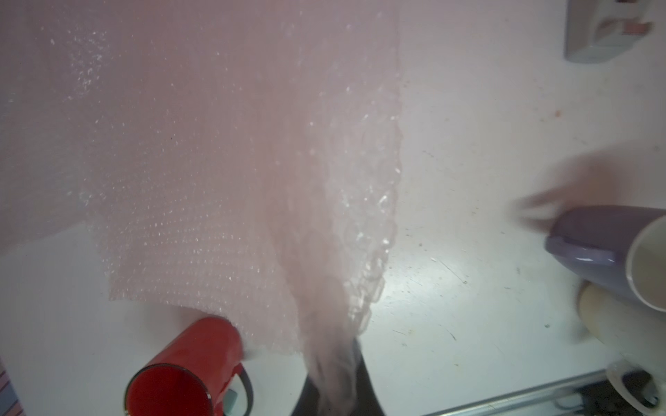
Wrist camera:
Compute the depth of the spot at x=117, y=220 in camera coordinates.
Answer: It's 29.3 cm away.
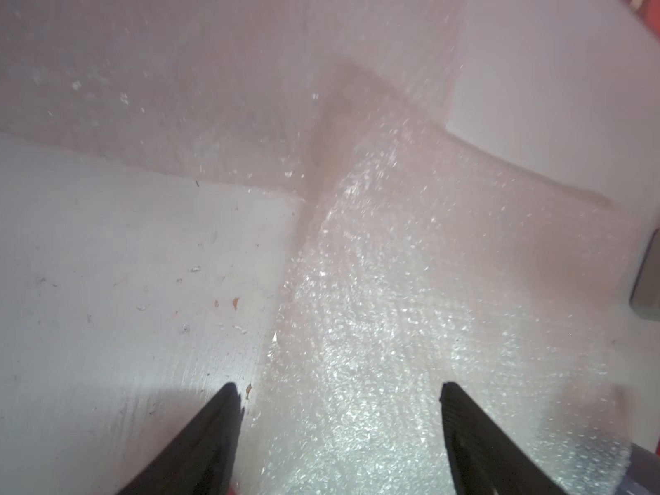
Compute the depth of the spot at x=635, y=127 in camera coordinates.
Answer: It's 34.1 cm away.
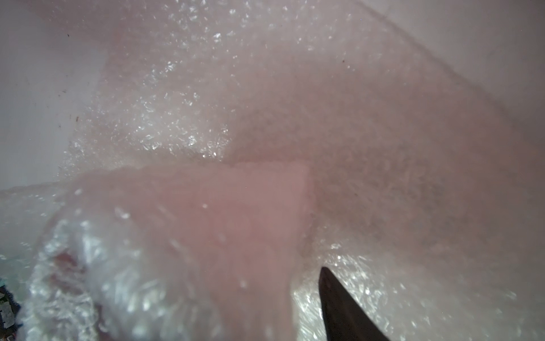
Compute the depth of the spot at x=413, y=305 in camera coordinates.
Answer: It's 11.2 cm away.
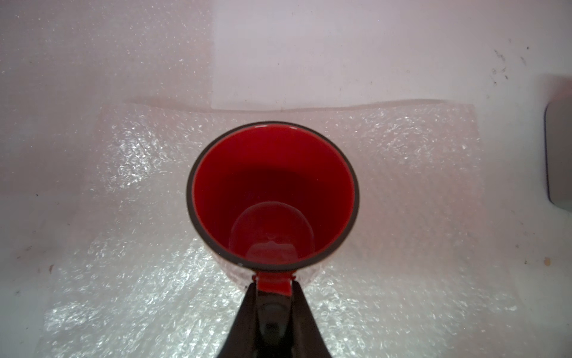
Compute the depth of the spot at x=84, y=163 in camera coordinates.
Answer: It's 22.5 cm away.
